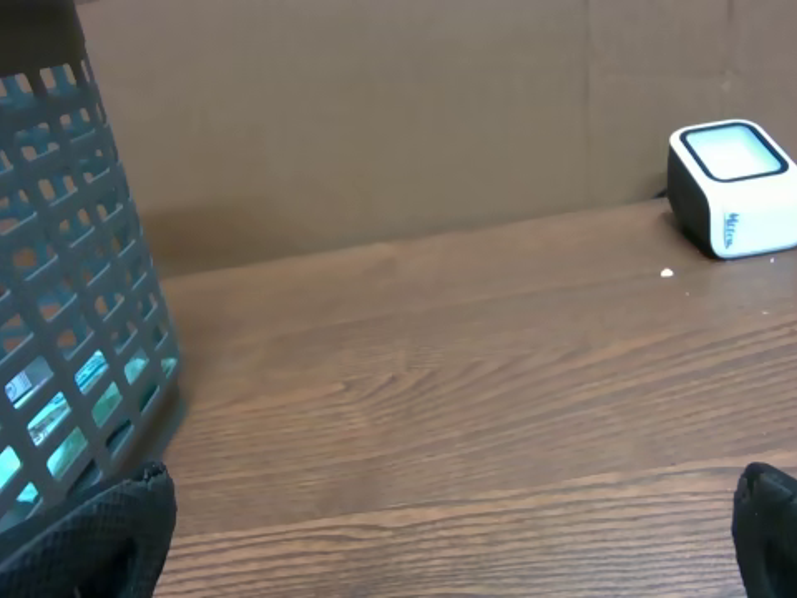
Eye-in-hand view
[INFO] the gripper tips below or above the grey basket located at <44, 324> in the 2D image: Below.
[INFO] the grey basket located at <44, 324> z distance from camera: 27 cm.
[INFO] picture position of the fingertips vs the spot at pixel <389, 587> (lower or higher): Higher.
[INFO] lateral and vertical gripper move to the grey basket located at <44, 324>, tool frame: 21 cm left, then 6 cm down.
